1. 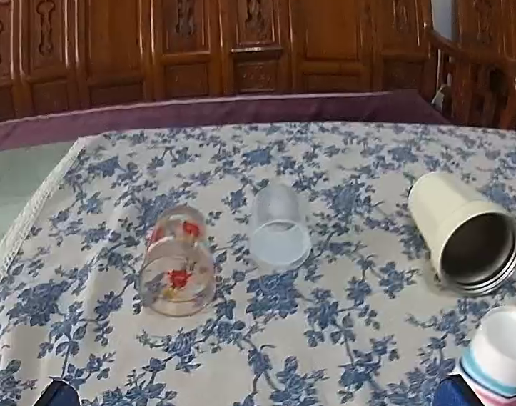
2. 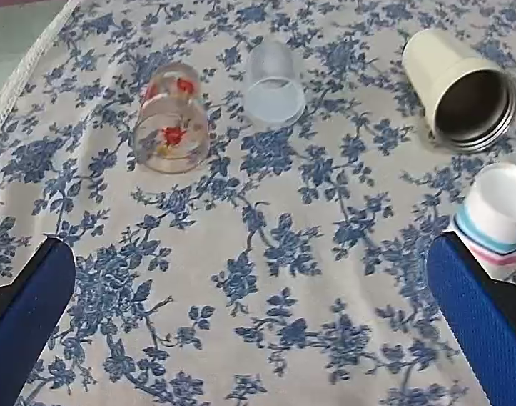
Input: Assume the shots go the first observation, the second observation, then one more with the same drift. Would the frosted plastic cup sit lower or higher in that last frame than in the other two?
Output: Higher
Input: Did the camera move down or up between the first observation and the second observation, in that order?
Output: Down
